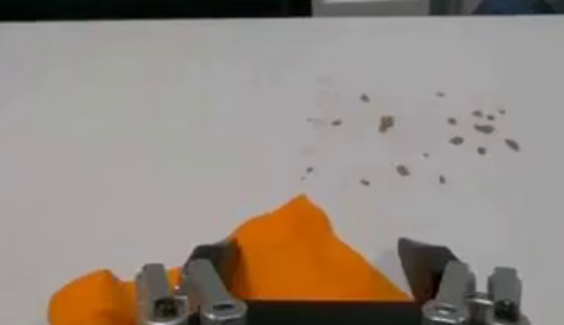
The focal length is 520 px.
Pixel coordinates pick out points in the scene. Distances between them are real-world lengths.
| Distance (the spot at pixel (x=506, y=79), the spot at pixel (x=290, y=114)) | 14.2 cm |
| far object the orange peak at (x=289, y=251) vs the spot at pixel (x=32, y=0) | the spot at pixel (x=32, y=0) |
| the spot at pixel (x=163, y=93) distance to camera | 36.1 cm |
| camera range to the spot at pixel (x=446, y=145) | 28.4 cm |
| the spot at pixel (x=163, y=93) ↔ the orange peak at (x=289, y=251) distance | 17.6 cm |
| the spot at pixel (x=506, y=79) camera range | 32.8 cm |
